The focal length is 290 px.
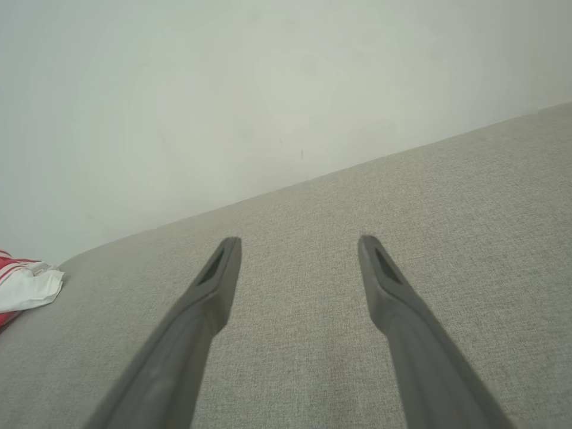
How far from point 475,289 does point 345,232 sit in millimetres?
134

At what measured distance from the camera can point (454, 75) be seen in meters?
0.52

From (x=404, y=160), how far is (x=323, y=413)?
1.124 feet

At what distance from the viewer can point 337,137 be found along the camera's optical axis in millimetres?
606

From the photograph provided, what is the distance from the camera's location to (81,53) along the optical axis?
0.62 m

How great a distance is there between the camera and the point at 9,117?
2.350ft

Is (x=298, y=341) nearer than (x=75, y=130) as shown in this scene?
Yes

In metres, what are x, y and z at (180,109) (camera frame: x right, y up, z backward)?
(-0.215, 0.217, -0.638)

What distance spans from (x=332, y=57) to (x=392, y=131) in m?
0.18

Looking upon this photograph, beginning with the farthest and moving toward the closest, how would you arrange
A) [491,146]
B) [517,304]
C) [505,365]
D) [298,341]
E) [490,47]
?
1. [490,47]
2. [491,146]
3. [298,341]
4. [517,304]
5. [505,365]

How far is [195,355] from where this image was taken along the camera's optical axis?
0.07m

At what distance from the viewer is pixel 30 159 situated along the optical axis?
0.76 m

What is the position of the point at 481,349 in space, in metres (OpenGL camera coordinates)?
(0.116, -0.080, -0.156)

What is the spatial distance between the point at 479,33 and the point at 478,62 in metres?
0.04

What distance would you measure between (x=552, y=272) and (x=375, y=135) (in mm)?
463

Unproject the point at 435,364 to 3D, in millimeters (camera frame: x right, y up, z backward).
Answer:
(33, -33, -58)

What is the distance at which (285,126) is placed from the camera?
2.017 feet

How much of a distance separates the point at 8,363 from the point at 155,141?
1.562 feet

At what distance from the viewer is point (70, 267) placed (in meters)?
0.57

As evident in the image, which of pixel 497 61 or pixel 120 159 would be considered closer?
pixel 497 61

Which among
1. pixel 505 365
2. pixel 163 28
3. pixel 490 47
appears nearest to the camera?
pixel 505 365

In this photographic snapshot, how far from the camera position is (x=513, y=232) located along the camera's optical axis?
0.694 ft

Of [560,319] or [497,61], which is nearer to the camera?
[560,319]
